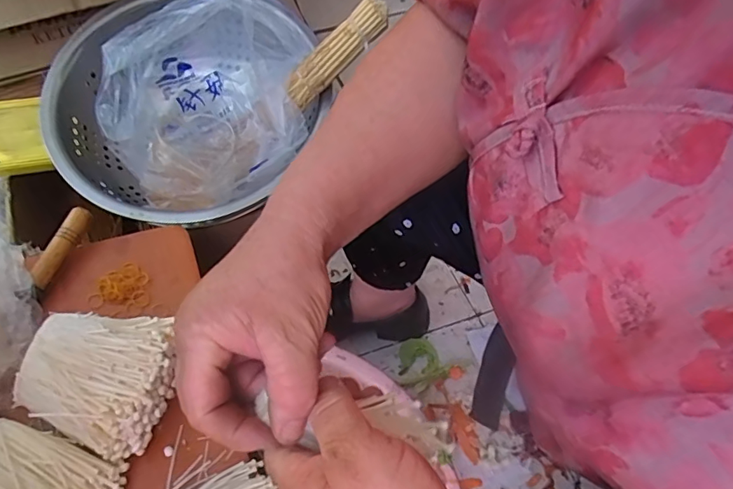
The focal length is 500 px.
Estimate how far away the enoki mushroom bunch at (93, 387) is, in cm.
42.1
